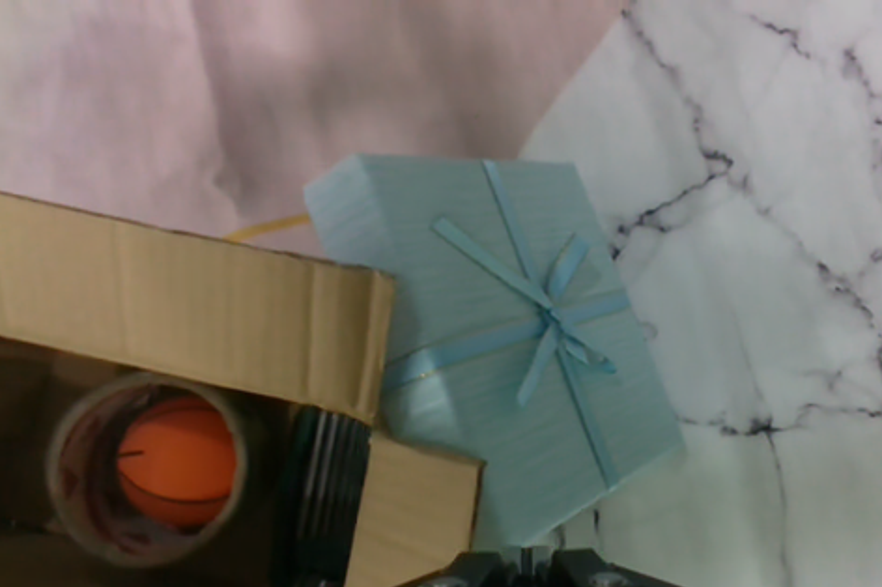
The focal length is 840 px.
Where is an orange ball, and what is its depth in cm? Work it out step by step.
Position in the image: (176, 457)
Opposite edges: (176, 399), (176, 526)
Span in the image = 526 - 399 = 127 px
Actual span ≈ 5.8 cm
Depth = focal length · actual span / span in the image = 840 · 5.8 / 127 = 38.4 cm
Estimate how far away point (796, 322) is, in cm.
42.7
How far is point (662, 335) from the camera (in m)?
0.428
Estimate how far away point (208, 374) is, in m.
0.291
